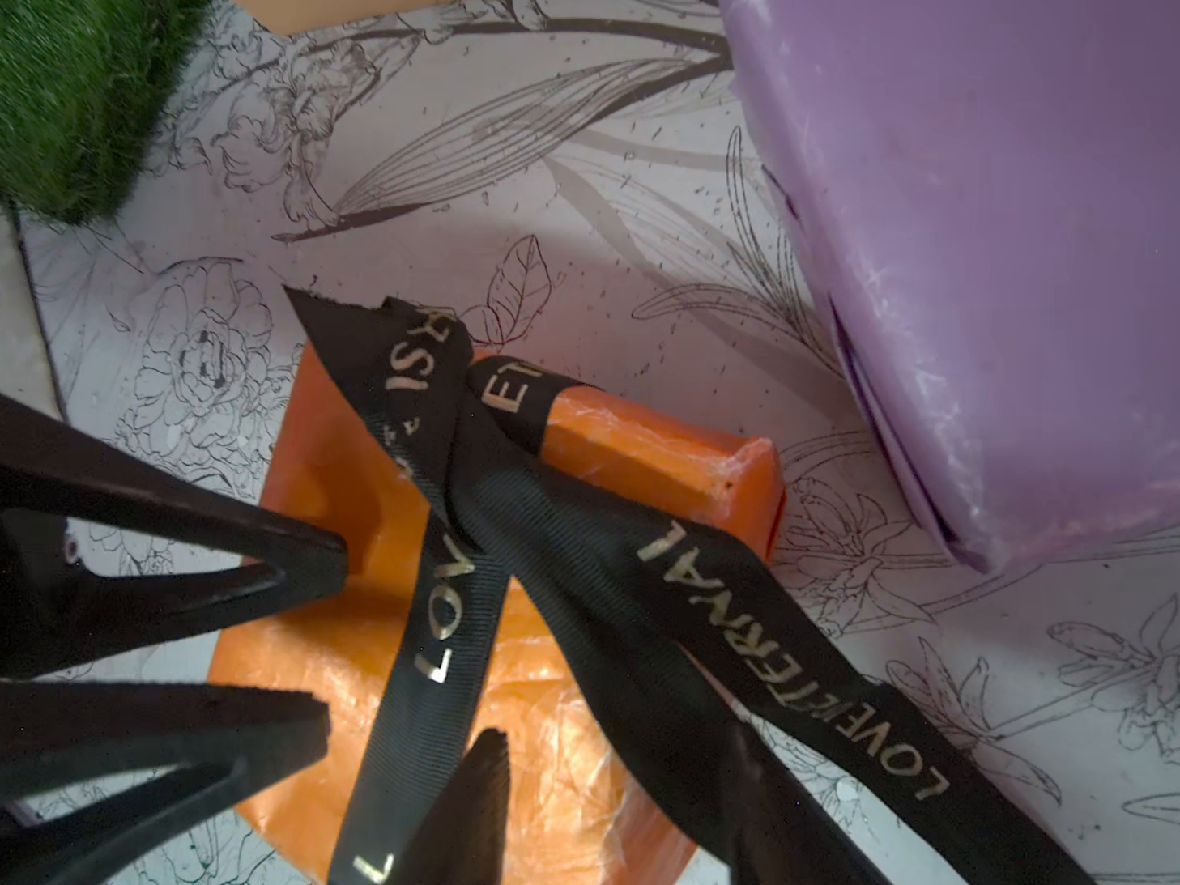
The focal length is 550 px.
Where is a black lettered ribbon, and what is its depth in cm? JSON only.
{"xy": [645, 585], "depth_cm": 10.3}
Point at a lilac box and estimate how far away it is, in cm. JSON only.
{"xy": [1088, 172], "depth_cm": 9.1}
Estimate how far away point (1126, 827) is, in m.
0.143
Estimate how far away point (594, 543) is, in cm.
10.6
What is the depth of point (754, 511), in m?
0.118
